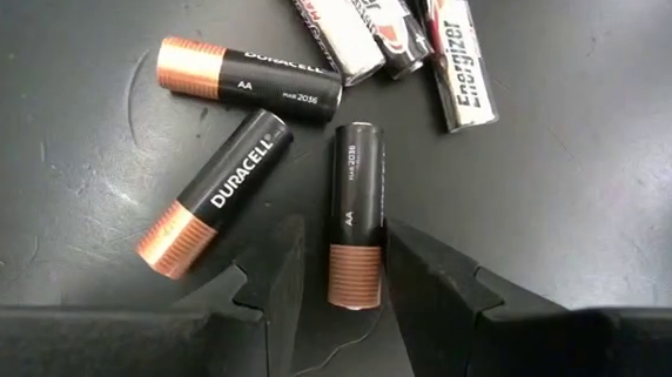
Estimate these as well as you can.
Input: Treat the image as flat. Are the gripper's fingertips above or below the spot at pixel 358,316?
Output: above
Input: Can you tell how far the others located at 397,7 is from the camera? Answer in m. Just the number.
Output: 0.116
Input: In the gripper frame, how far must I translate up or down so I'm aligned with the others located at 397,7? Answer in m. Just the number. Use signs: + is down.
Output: -0.062
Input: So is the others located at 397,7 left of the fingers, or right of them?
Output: right
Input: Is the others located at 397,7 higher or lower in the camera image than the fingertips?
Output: higher
